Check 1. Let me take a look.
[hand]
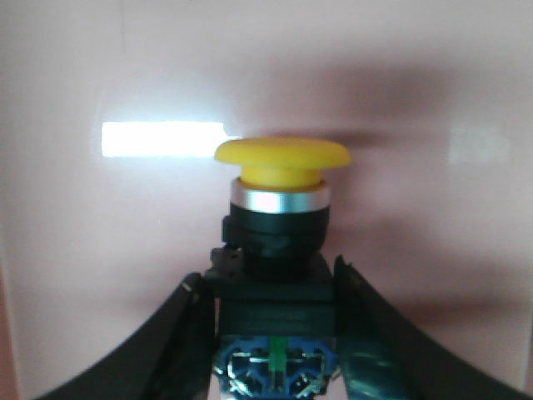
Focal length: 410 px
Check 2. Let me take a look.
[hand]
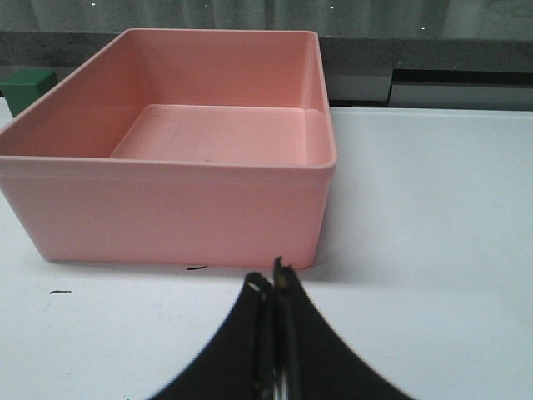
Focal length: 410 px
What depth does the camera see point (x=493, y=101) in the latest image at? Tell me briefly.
57.2 cm or so.

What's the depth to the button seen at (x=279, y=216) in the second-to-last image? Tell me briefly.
Looks like 10.2 cm.

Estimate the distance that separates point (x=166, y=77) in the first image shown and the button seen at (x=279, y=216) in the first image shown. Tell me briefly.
Just about 8.3 cm.

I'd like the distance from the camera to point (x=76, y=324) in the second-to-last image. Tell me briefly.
I'd estimate 17.5 cm.

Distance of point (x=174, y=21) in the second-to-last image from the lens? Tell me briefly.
That's 15.2 cm.

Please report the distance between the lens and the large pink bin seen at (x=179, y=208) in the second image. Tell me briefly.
28.4 cm, roughly.

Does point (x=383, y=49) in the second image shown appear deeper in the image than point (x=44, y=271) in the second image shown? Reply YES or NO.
YES

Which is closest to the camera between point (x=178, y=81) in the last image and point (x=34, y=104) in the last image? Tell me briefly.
Pretty sure it's point (x=34, y=104) in the last image.

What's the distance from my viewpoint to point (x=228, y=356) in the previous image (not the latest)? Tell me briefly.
Roughly 10.7 cm.

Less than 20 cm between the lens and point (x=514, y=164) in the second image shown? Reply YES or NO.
NO

